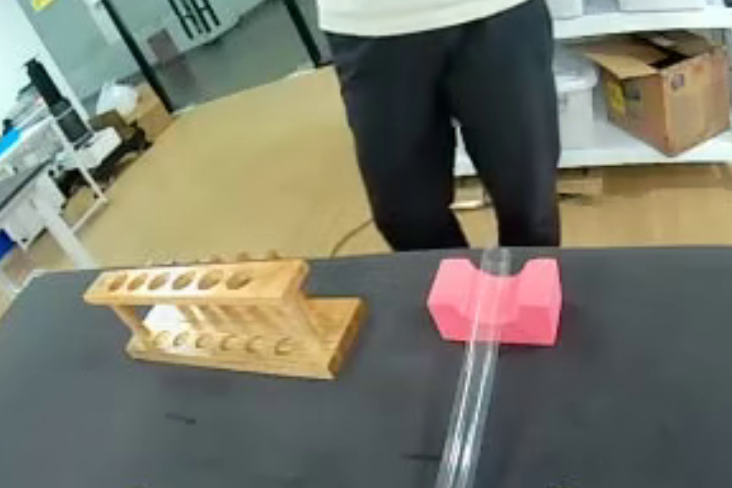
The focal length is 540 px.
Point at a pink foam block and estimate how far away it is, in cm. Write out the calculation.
Position in the image: (527, 303)
Edge pixels: (428, 302), (560, 302)
Span in the image = 560 - 428 = 132 px
True span: about 8.5 cm
Distance = focal length * true span / span in the image = 540 * 8.5 / 132 = 34.8 cm
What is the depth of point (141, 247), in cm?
250.9
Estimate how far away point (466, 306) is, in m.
0.344
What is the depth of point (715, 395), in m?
0.260
